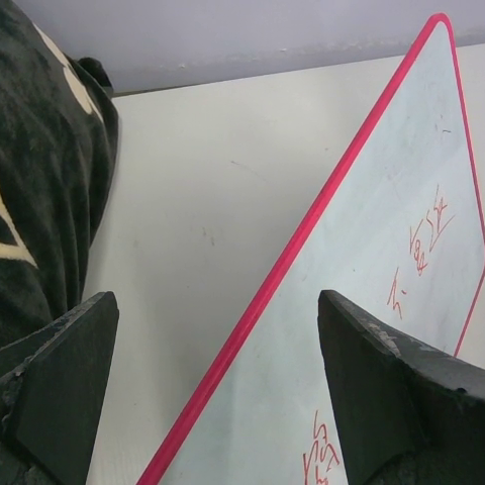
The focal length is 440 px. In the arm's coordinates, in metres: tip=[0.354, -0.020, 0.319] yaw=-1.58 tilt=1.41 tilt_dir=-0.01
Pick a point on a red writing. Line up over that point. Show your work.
Red writing: at (320, 459)
Where the gripper would land: (208, 425)
Error right in the picture ≈ 0.065 m
Error up in the picture ≈ -0.040 m
Picture right, in the arm's axes = (cos(yaw), sin(yaw)) = (cos(-1.58), sin(-1.58)) = (-0.009, -1.000)
Picture up, in the arm's axes = (-sin(yaw), cos(yaw)) = (1.000, -0.009)
Move = error right × picture right + error up × picture up = 0.065 × (-0.009, -1.000) + (-0.040) × (1.000, -0.009) = (-0.041, -0.065) m
New position = tip + move = (0.354, -0.020) + (-0.041, -0.065) = (0.313, -0.085) m
Length of the move = √((-0.041)² + (-0.065)²) = 0.077 m
Lined up to begin with (within 0.02 m)? 0.077 ≥ 0.02, so no
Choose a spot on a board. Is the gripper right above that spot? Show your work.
Board: at (386, 245)
Where the gripper would land: (208, 425)
Error right in the picture ≈ 0.115 m
Error up in the picture ≈ 0.086 m
Picture right, in the arm's axes = (cos(yaw), sin(yaw)) = (cos(-1.58), sin(-1.58)) = (-0.009, -1.000)
Picture up, in the arm's axes = (-sin(yaw), cos(yaw)) = (1.000, -0.009)
Move = error right × picture right + error up × picture up = 0.115 × (-0.009, -1.000) + 0.086 × (1.000, -0.009) = (0.085, -0.116) m
New position = tip + move = (0.354, -0.020) + (0.085, -0.116) = (0.439, -0.136) m
Length of the move = √(0.085² + (-0.116)²) = 0.144 m
Lined up (within 0.02 m)? 0.144 ≥ 0.02, so no
